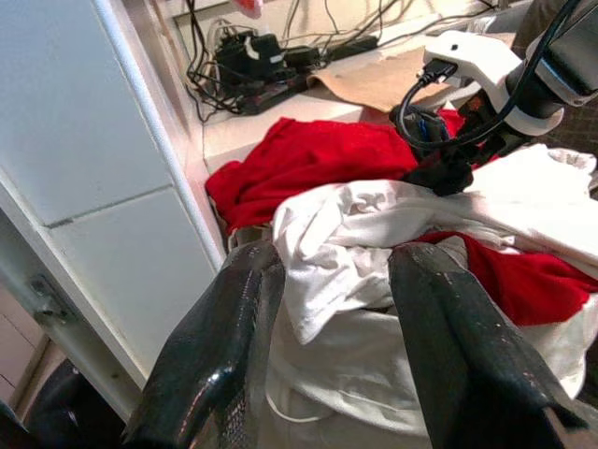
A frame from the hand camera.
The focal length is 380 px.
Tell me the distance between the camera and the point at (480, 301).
2.7 inches

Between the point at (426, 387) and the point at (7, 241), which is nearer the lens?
the point at (426, 387)

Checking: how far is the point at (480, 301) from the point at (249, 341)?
1.7 inches

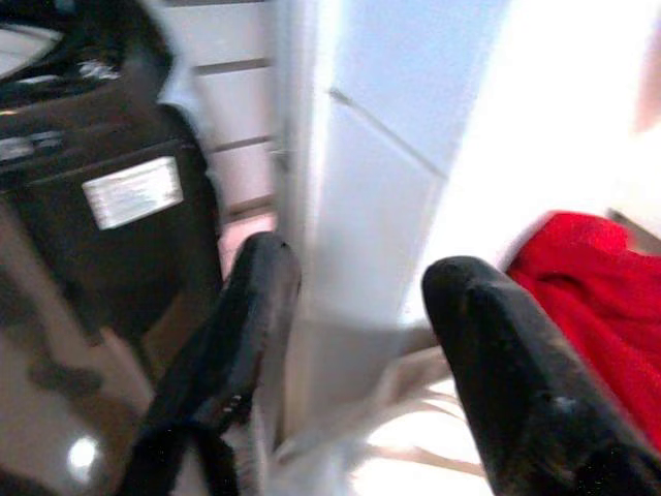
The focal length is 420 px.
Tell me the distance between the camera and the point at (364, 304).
11.5 inches

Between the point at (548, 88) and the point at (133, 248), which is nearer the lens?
the point at (548, 88)

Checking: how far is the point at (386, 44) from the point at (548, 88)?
3.0 inches

